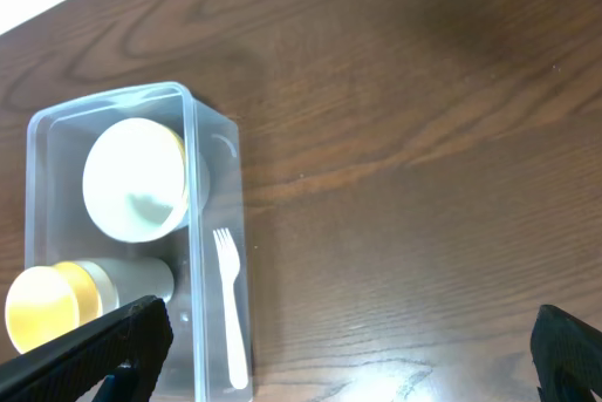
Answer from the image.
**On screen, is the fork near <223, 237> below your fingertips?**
No

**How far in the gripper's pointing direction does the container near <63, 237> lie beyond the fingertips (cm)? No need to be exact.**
Approx. 23 centimeters

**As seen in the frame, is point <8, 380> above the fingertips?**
No

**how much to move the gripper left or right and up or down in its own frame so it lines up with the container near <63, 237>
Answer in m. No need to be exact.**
0.27 meters left; 0.12 meters down

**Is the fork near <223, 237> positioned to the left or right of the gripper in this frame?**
Left

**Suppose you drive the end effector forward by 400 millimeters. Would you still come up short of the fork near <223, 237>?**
No

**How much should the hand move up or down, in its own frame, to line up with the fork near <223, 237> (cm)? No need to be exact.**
11 centimeters down

